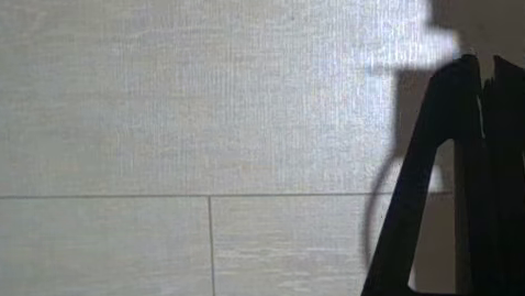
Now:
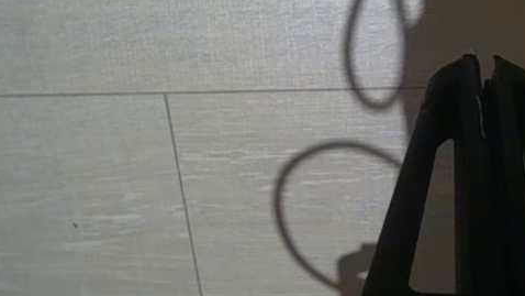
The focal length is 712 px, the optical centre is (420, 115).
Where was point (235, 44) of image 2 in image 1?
[271, 154]
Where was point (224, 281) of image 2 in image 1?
out of view
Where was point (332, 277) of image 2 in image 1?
out of view
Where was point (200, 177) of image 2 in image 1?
[230, 272]
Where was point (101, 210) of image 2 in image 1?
out of view
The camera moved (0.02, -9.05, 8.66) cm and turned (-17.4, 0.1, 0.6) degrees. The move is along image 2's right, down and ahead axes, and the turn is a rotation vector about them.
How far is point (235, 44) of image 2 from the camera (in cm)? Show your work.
In image 1: (271, 154)
Lens distortion: small
Without the rotation = (271, 154) rotated by (17.4, -0.1, -0.6) degrees = (264, -64)
Disparity in y = -64 - 44 = -108 px
Pixels from centre = -64 - 115 = -179 px
Depth = (focal length * move down - pixels from centre * move ahead) / disparity = (712 * (-9.05) - (-179) * 8.66) / (-108) = (-6443.6 - (-1550.14)) / (-108) = -4893.46 / (-108) = 45.3 cm
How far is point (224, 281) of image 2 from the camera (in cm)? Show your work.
In image 1: out of view, so can't triangulate
Depth ~ 52.0 cm
